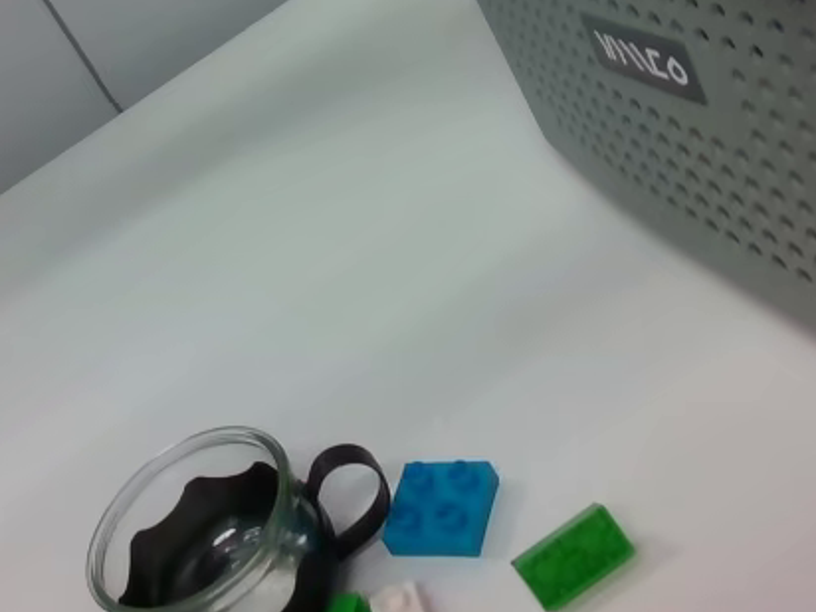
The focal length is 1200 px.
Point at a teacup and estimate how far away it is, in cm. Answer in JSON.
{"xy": [216, 553], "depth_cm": 41.3}
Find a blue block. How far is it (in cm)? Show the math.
Location: (442, 508)
Opposite edges: (392, 506), (493, 510)
Span in the image = √((493 − 392)² + (510 − 506)²) = 101 px
Physical span ≈ 3.3 cm
Depth = focal length × physical span / span in the image = 1200 × 3.3 / 101 = 39.2 cm
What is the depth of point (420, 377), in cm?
45.8
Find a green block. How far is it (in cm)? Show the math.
Location: (577, 553)
Opposite edges: (531, 589), (620, 526)
Span in the image = √((620 − 531)² + (589 − 526)²) = 109 px
Physical span ≈ 3.2 cm
Depth = focal length × physical span / span in the image = 1200 × 3.2 / 109 = 35.2 cm
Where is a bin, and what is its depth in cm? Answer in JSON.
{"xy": [640, 70], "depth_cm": 36.5}
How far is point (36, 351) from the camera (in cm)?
62.4
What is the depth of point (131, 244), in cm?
66.6
